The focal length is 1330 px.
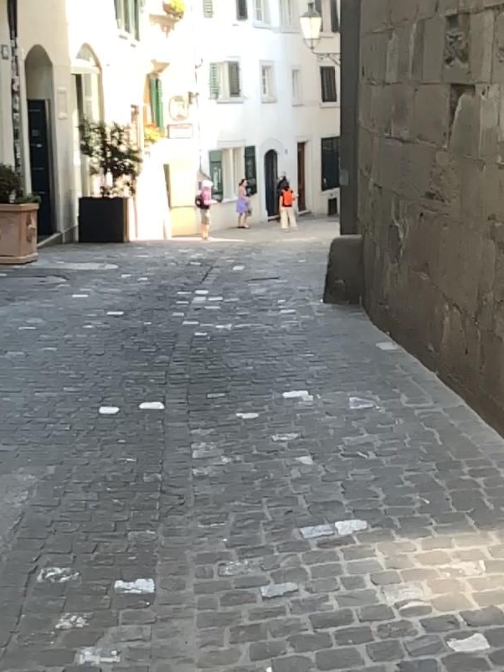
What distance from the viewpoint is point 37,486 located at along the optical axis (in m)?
4.62

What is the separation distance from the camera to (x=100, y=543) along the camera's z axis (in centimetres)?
403

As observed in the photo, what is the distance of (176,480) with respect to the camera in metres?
4.66

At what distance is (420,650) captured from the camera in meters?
3.13

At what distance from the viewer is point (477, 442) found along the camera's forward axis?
487 centimetres

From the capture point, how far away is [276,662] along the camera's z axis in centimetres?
315
